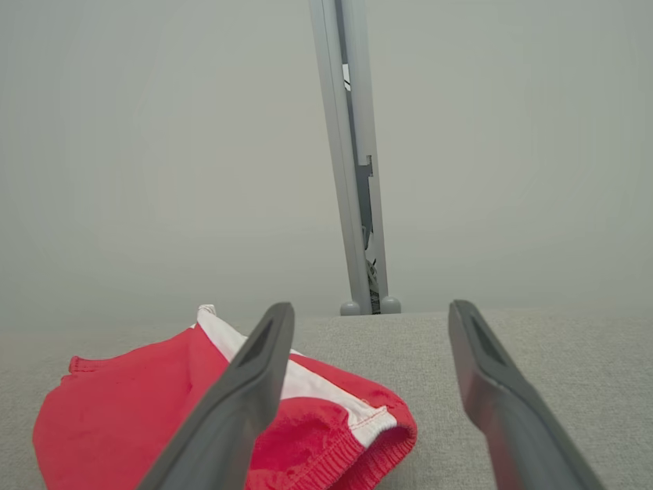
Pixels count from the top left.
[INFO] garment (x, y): (132,429)
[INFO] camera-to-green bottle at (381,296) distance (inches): can't see any green bottle
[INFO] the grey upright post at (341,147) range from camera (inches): 25
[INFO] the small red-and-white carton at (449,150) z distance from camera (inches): can't see any small red-and-white carton
